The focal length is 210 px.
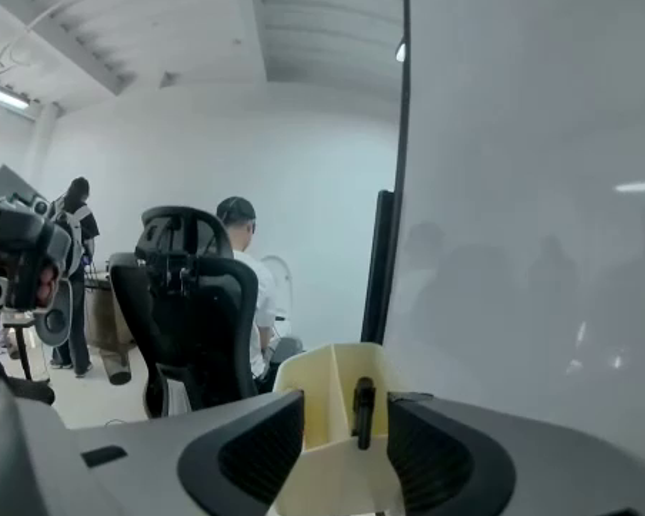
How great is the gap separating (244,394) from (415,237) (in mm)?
643

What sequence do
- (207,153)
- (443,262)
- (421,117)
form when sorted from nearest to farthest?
(443,262)
(421,117)
(207,153)

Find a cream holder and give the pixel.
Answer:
(326,441)

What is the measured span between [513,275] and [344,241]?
2080 millimetres

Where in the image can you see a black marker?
(361, 414)

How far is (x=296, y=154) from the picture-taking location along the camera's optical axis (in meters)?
2.116

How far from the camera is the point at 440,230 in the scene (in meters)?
0.151

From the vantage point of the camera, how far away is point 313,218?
2130 millimetres

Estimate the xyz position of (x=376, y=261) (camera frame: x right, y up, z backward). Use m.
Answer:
(0.062, -0.003, -0.244)

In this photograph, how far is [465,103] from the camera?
0.122 metres

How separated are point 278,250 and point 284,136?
3.845 ft

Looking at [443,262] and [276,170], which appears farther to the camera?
[276,170]

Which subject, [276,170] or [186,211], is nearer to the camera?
[186,211]

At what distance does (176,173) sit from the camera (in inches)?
80.80

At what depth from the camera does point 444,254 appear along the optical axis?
14.3cm

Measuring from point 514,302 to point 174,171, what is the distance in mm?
2751

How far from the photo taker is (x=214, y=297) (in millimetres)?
547

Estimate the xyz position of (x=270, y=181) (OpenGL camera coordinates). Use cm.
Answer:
(-51.7, 75.9, -210.7)

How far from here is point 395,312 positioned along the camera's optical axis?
0.210 m
